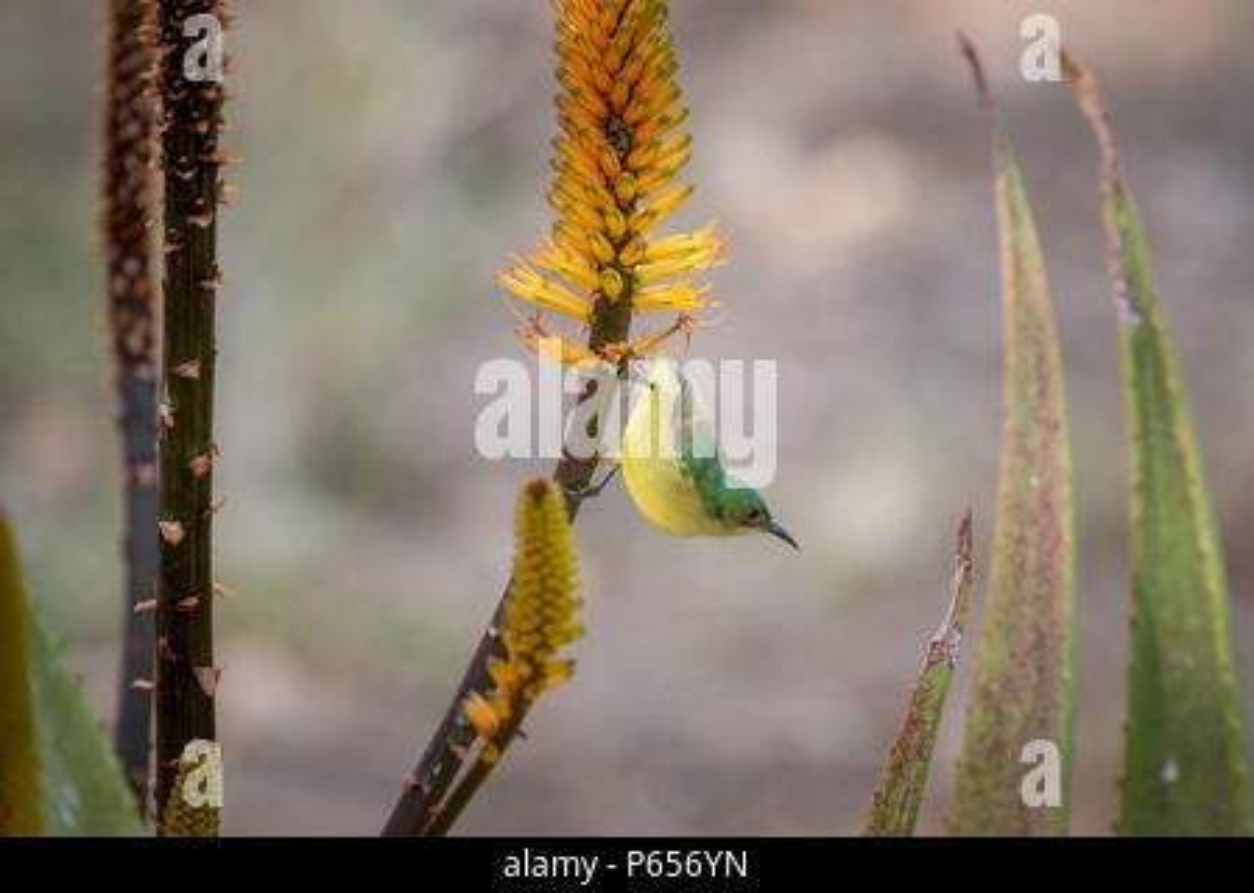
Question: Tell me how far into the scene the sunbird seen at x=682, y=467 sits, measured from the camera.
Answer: It's 73.8cm away.

